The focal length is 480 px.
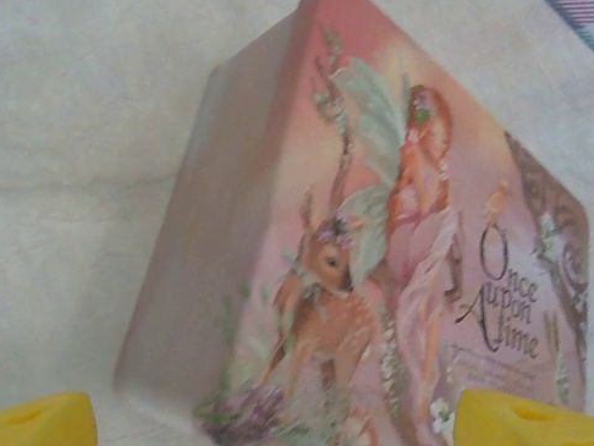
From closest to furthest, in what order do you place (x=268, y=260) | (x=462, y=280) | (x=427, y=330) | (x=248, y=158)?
(x=268, y=260), (x=248, y=158), (x=427, y=330), (x=462, y=280)

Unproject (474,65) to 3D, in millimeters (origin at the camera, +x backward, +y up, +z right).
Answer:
(-426, 137, 154)

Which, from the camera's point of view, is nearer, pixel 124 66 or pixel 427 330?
pixel 427 330

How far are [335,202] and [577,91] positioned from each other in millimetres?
539

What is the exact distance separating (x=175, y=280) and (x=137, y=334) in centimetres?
3.1

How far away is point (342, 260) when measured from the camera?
0.165 m

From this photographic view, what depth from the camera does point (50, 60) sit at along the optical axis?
19.4 centimetres

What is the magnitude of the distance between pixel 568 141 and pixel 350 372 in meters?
0.491

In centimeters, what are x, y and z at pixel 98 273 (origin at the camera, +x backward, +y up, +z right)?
(-19.4, -2.1, -8.3)

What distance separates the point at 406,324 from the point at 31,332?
14.3 cm

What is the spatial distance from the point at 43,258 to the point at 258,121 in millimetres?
99

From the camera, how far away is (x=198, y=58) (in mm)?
242

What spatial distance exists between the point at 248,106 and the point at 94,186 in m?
0.074

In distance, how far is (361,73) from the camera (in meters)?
0.186

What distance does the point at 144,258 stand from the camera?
20.9 centimetres

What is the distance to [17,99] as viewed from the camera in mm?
184

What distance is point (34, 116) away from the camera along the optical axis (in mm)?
187

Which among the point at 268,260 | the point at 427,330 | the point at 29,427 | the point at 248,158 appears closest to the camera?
the point at 29,427

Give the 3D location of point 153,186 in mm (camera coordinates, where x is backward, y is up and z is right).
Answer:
(-216, 17, -66)

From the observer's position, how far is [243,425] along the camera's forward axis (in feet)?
0.430

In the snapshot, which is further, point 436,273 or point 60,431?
point 436,273

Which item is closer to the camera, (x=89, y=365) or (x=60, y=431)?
(x=60, y=431)

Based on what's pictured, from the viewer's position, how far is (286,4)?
0.287 metres
